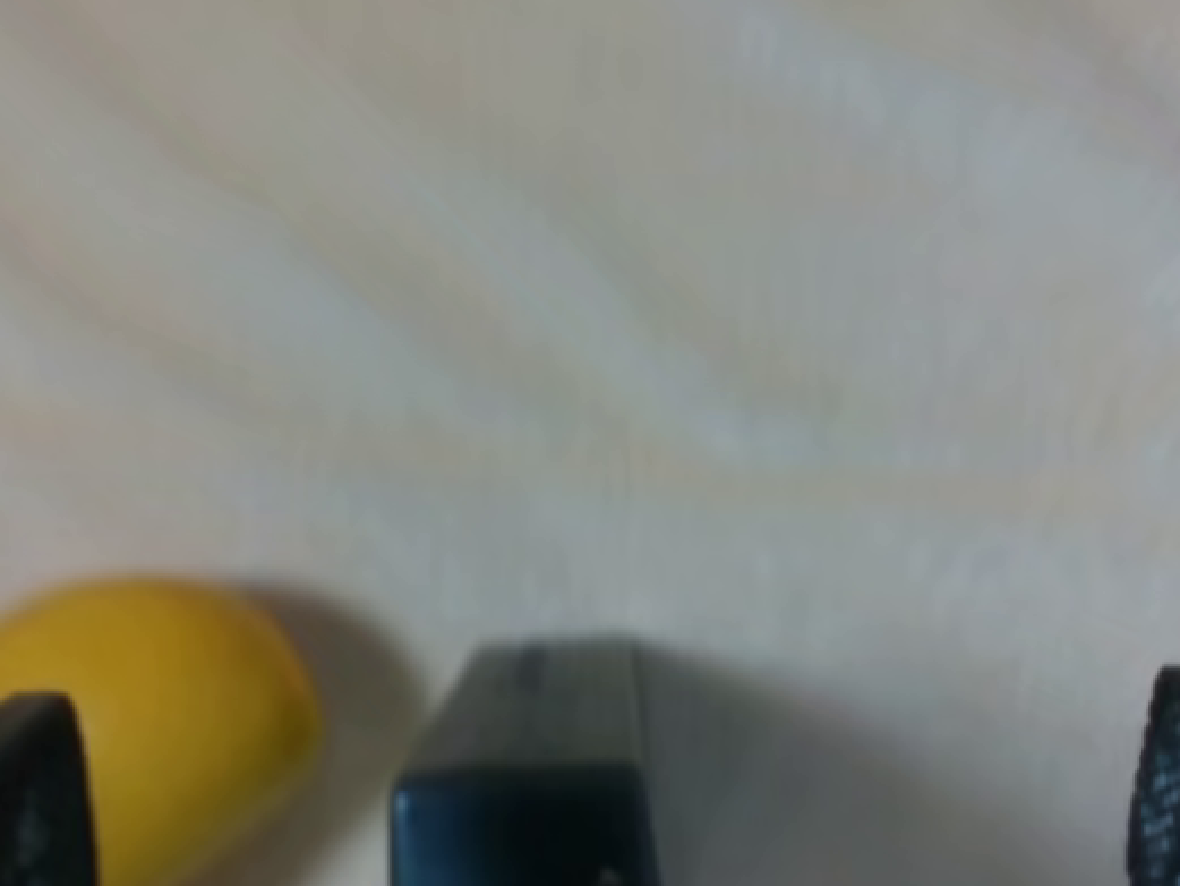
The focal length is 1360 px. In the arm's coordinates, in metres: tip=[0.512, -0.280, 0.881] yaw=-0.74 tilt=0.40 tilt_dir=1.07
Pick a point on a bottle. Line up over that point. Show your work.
Bottle: at (524, 789)
Where the gripper would land: (654, 585)
Offset right in the picture ~ -0.012 m
Offset up in the picture ~ -0.011 m
Picture right, in the arm's axes = (cos(yaw), sin(yaw)) = (cos(-0.74), sin(-0.74)) = (0.738, -0.674)
Picture up, in the arm's axes = (-sin(yaw), cos(yaw)) = (0.674, 0.738)
Move = offset right * picture right + offset up * picture up = -0.012 * (0.738, -0.674) + (-0.011) * (0.674, 0.738) = (-0.016, 0.000) m
Target = tip + move = (0.512, -0.280) + (-0.016, 0.000) = (0.496, -0.280) m
Length of the move = sqrt((-0.016)**2 + 0.000**2) = 0.016 m
Lined up before the move (within 0.02 m)? 0.016 < 0.02, so yes
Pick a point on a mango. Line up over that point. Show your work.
Mango: at (134, 723)
Where the gripper would land: (654, 585)
Offset right in the picture ~ -0.089 m
Offset up in the picture ~ -0.019 m
Picture right, in the arm's axes = (cos(yaw), sin(yaw)) = (cos(-0.74), sin(-0.74)) = (0.738, -0.674)
Picture up, in the arm's axes = (-sin(yaw), cos(yaw)) = (0.674, 0.738)
Move = offset right * picture right + offset up * picture up = -0.089 * (0.738, -0.674) + (-0.019) * (0.674, 0.738) = (-0.078, 0.046) m
Target = tip + move = (0.512, -0.280) + (-0.078, 0.046) = (0.434, -0.234) m
Length of the move = sqrt((-0.078)**2 + 0.046**2) = 0.091 m
Lined up before the move (within 0.02 m)? 0.091 >= 0.02, so no
